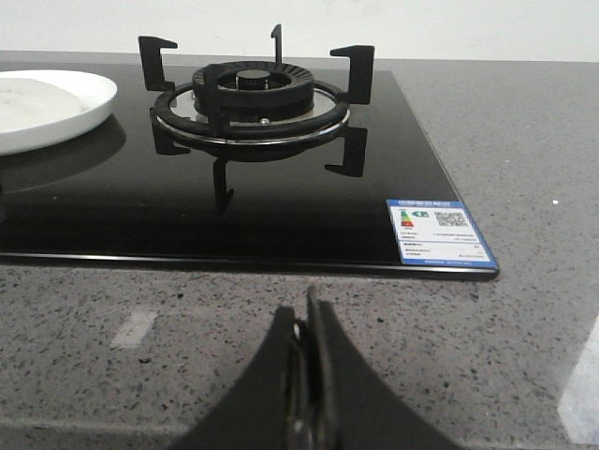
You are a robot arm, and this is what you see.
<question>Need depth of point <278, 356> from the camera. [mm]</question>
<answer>About 85 mm.</answer>
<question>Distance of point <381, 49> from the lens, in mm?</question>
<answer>Looks like 684 mm.</answer>
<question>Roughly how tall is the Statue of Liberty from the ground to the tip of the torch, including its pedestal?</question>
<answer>About 93 metres</answer>
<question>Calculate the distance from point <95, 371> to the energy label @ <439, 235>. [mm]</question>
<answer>It comes to 177 mm.</answer>
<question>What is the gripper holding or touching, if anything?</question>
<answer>Nothing that can be seen</answer>
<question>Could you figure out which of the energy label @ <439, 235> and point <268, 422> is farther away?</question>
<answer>I think the energy label @ <439, 235>.</answer>
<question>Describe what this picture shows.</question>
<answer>A black glass-topped gas stove with a round burner and a white dish on it sits in a speckled grey countertop, with dark gripper tips blurred in the foreground.</answer>
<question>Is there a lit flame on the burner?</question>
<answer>No, the burner has no visible flame.</answer>
